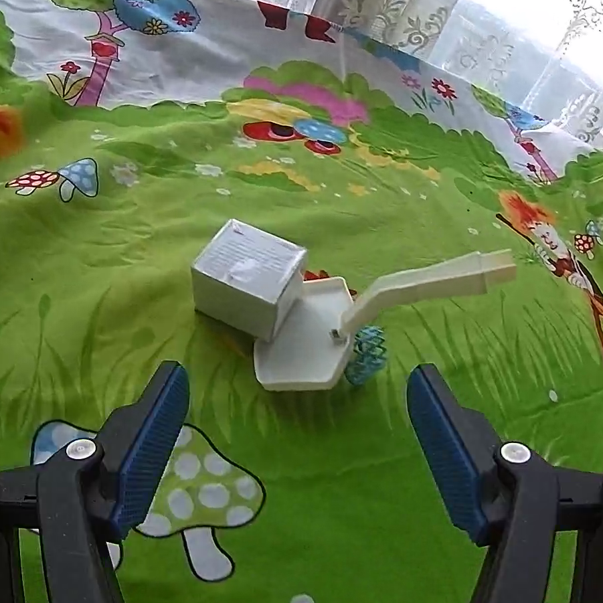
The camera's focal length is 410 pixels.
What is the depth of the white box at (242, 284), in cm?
20.3
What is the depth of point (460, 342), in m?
0.258
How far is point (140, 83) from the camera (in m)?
0.341
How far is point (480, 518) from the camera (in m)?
0.061
